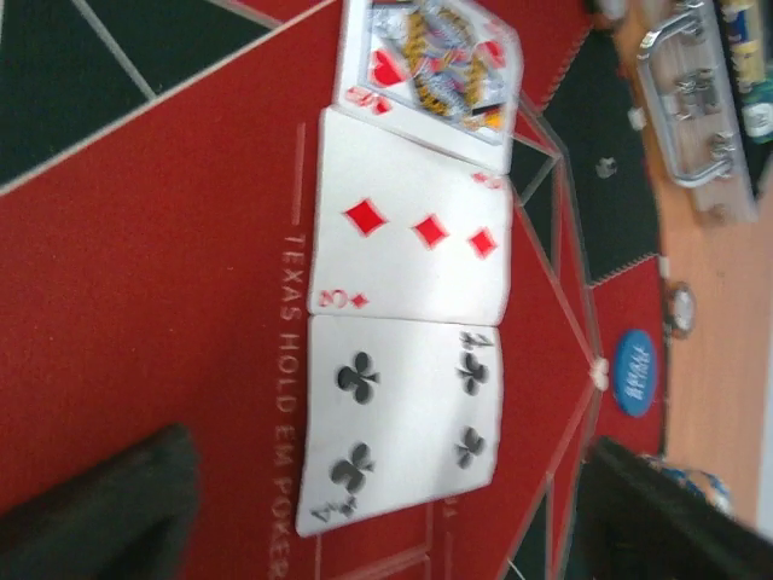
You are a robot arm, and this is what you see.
> Tell me if the card located at <406, 392> would slide into a 100 mm opening without touching the sides.
A: No
B: Yes
B
> Please identify which of the card located at <406, 392> and the blue button located at <634, 359> is nearest the camera.
A: the card
B: the blue button
A
